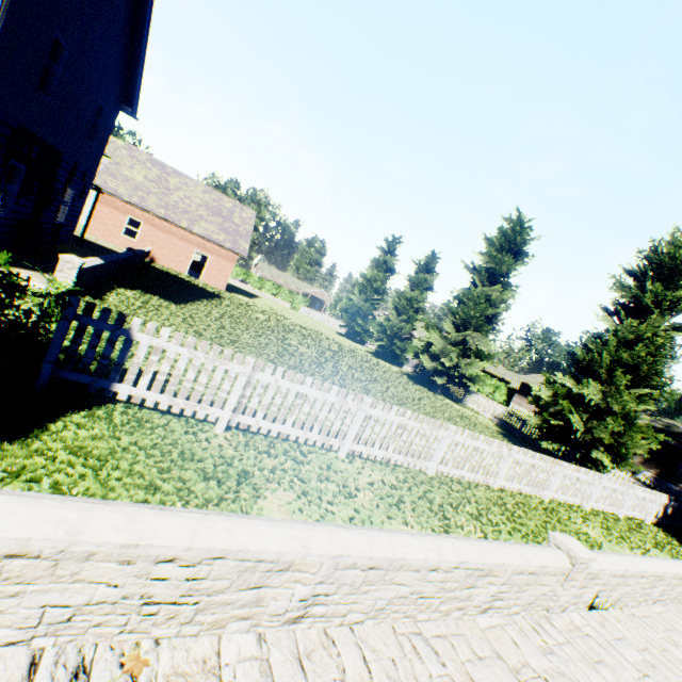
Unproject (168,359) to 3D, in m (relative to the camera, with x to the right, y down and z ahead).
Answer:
(-2.59, 0.28, 5.14)

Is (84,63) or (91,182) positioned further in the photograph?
(91,182)

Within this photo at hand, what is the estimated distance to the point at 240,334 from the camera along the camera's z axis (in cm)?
1363

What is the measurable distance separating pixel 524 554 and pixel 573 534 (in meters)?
5.82

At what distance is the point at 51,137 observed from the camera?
35.1ft

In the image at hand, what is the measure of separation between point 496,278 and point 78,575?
25193 mm

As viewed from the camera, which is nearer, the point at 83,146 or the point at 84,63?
the point at 84,63

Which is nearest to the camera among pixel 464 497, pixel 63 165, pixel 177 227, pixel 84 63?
pixel 464 497

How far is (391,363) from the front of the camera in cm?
3203

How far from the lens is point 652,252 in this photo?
14.9 metres

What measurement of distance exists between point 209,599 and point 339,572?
1.04 metres

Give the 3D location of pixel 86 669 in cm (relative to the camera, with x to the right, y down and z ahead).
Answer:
(-152, 197, 204)

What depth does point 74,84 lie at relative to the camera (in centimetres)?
1075

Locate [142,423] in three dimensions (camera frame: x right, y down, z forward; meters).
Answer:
(-2.83, 1.18, 4.86)

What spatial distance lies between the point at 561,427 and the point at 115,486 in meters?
17.5

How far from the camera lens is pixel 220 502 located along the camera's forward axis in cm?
400

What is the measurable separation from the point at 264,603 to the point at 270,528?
61cm

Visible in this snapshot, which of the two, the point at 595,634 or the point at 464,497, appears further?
the point at 464,497

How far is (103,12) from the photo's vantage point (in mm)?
10781

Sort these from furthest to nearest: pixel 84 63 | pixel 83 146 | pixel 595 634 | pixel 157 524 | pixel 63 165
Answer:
pixel 83 146 → pixel 63 165 → pixel 84 63 → pixel 595 634 → pixel 157 524

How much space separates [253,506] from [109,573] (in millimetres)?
2190

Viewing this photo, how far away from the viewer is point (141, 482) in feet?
12.2

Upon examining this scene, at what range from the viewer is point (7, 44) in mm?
7352
